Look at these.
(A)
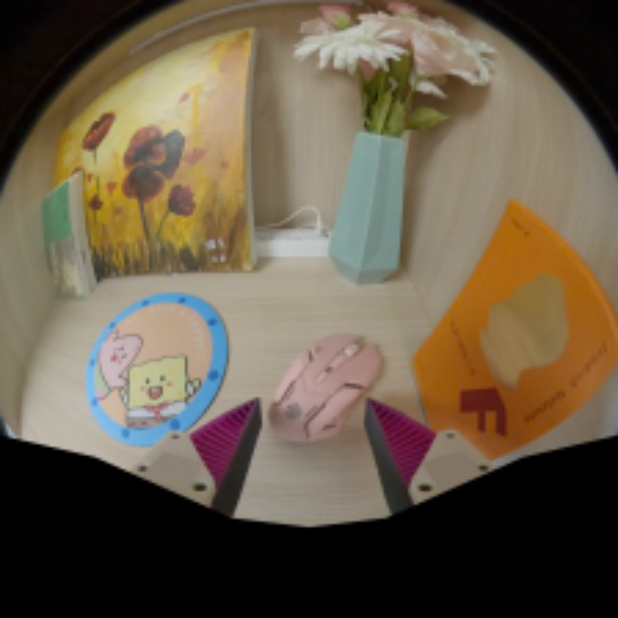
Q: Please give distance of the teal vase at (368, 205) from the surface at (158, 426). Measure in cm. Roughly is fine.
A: 32 centimetres
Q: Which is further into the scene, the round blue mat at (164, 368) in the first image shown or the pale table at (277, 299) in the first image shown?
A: the pale table
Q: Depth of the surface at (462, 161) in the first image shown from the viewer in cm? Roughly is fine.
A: 18 centimetres
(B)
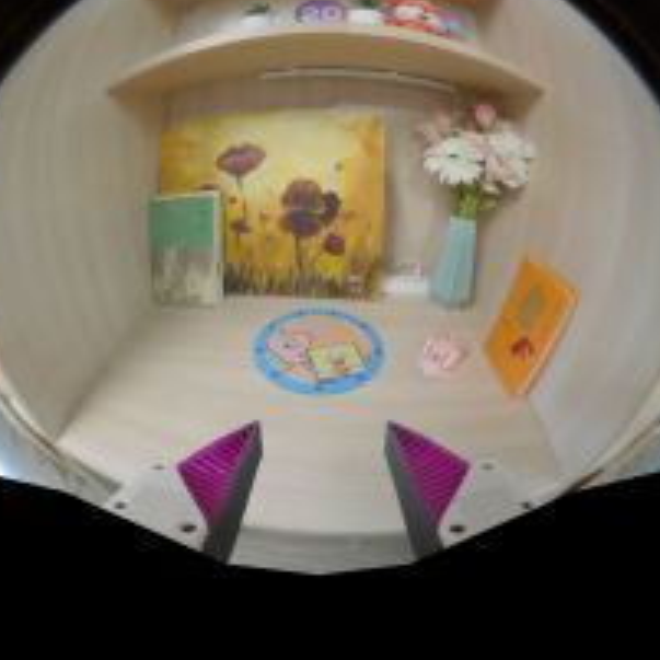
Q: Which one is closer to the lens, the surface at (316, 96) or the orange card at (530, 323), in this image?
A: the orange card at (530, 323)
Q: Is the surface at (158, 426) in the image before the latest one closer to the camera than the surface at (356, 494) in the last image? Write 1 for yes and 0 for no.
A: 1
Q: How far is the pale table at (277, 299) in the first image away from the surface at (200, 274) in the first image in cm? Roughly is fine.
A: 14 centimetres
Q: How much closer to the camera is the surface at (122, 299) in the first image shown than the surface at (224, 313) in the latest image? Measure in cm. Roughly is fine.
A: 26 centimetres
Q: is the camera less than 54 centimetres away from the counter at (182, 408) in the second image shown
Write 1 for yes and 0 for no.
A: 1
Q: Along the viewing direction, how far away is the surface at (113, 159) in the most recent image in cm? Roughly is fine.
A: 33 centimetres
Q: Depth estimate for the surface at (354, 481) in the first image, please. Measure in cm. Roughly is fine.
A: 16 centimetres
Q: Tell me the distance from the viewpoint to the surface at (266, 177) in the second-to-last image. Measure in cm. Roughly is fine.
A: 35 centimetres
